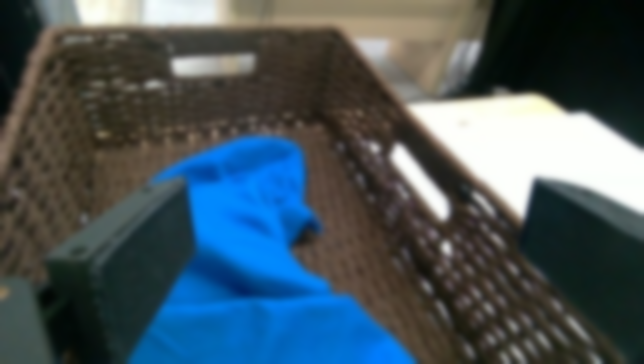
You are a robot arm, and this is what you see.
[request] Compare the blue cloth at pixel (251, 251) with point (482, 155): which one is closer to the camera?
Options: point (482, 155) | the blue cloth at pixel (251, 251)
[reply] the blue cloth at pixel (251, 251)
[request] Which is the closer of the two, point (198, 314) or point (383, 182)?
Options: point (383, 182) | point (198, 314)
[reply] point (198, 314)
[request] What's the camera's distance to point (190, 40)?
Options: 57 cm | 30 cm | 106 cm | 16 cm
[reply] 30 cm
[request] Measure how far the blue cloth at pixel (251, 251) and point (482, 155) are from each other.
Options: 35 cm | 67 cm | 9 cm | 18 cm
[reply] 35 cm
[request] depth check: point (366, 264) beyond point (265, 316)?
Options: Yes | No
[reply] Yes
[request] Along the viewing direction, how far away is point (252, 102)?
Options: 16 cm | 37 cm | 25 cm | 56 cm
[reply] 37 cm
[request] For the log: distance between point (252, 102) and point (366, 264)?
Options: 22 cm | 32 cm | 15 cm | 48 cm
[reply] 22 cm
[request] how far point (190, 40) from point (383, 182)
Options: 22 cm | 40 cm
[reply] 22 cm
